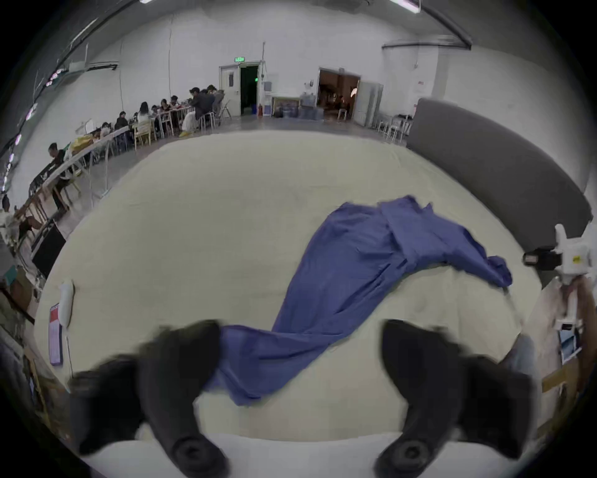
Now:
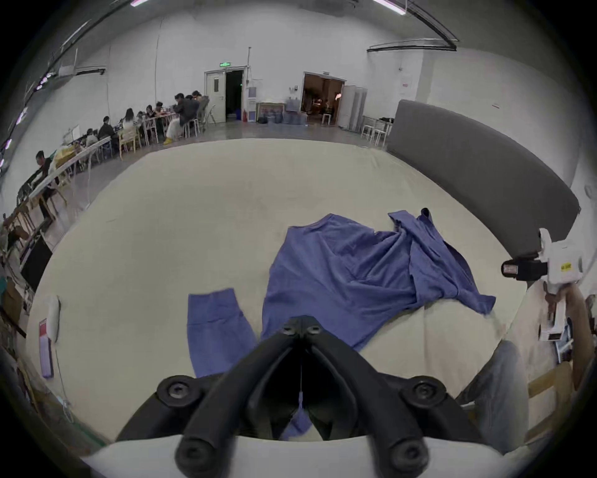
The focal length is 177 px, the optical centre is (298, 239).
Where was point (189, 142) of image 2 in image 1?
[205, 134]
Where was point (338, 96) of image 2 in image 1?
[353, 92]
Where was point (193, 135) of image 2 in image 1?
[209, 128]
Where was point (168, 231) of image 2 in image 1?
[191, 215]
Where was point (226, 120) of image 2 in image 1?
[241, 114]
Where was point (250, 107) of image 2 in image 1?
[266, 101]
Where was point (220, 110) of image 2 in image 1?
[236, 104]
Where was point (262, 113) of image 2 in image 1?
[278, 108]
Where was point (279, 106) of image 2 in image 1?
[294, 100]
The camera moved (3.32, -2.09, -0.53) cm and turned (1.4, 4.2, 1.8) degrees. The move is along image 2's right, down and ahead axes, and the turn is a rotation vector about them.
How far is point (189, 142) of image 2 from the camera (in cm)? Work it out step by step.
Same point in image 1: (205, 134)
Lens distortion: too large to triangulate
Depth by eye ≈ 314.8 cm
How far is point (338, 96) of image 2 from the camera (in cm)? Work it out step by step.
Same point in image 1: (353, 92)
Lens distortion: too large to triangulate
Depth by eye ≈ 559.4 cm
